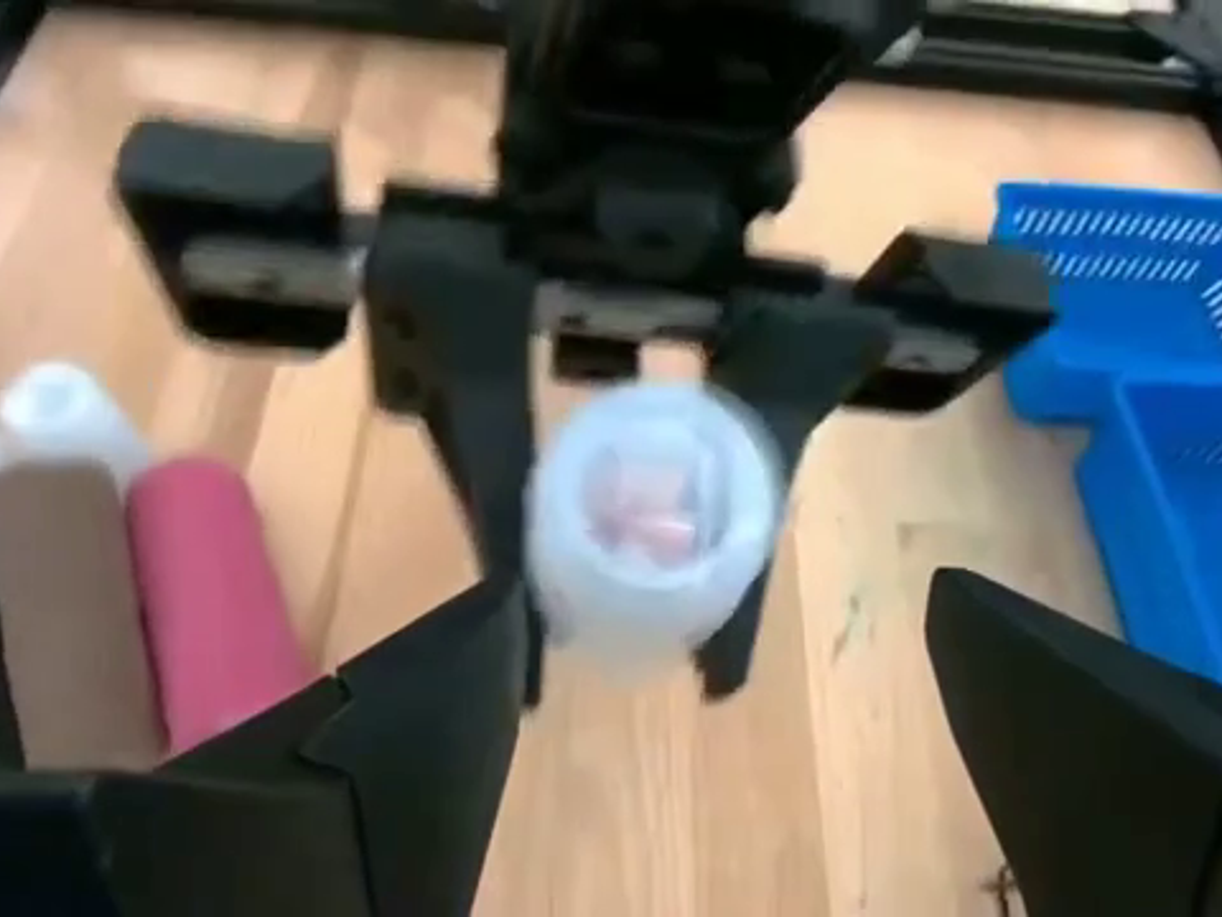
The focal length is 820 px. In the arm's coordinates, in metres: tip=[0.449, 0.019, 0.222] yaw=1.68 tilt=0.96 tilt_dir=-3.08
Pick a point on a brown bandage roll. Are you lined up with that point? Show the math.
Brown bandage roll: at (57, 520)
Where the gripper would land, going straight down: (725, 598)
Gap right in the picture ≈ -0.202 m
Gap up in the picture ≈ 0.090 m
Picture right, in the arm's axes = (cos(yaw), sin(yaw)) = (cos(1.68), sin(1.68)) = (-0.109, 0.994)
Picture up, in the arm's axes = (-sin(yaw), cos(yaw)) = (-0.994, -0.109)
Move = gap right × picture right + gap up × picture up = -0.202 × (-0.109, 0.994) + 0.090 × (-0.994, -0.109) = (-0.067, -0.211) m
Target = tip + move = (0.449, 0.019) + (-0.067, -0.211) = (0.382, -0.192) m
Length of the move = √((-0.067)² + (-0.211)²) = 0.221 m
Lined up (within 0.02 m)? 0.221 ≥ 0.02, so no
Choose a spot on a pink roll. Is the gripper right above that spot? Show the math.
Pink roll: at (225, 650)
Where the gripper would land, going straight down: (725, 598)
Gap right in the picture ≈ -0.142 m
Gap up in the picture ≈ 0.054 m (as if seen from straight overhead; perspective puts the point's pixel below the landing spot)
Picture right, in the arm's axes = (cos(yaw), sin(yaw)) = (cos(1.68), sin(1.68)) = (-0.109, 0.994)
Picture up, in the arm's axes = (-sin(yaw), cos(yaw)) = (-0.994, -0.109)
Move = gap right × picture right + gap up × picture up = -0.142 × (-0.109, 0.994) + 0.054 × (-0.994, -0.109) = (-0.038, -0.147) m
Target = tip + move = (0.449, 0.019) + (-0.038, -0.147) = (0.411, -0.128) m
Length of the move = √((-0.038)² + (-0.147)²) = 0.152 m
Lined up (within 0.02 m)? 0.152 ≥ 0.02, so no
